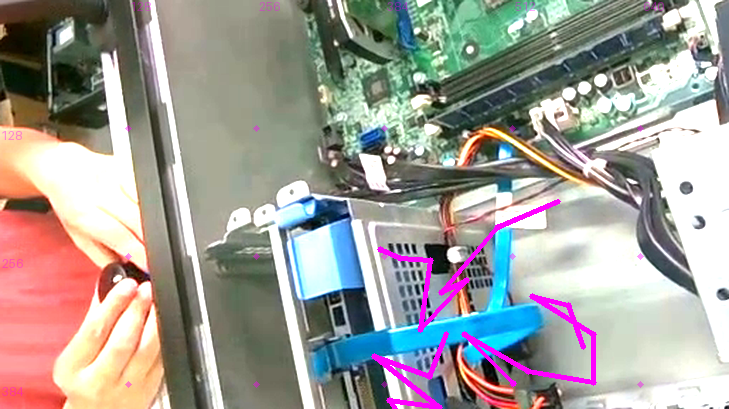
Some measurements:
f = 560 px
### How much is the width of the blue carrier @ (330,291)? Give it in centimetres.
Just about 2.7 cm.

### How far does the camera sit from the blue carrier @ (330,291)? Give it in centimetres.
The blue carrier @ (330,291) sits about 22.6 cm away.

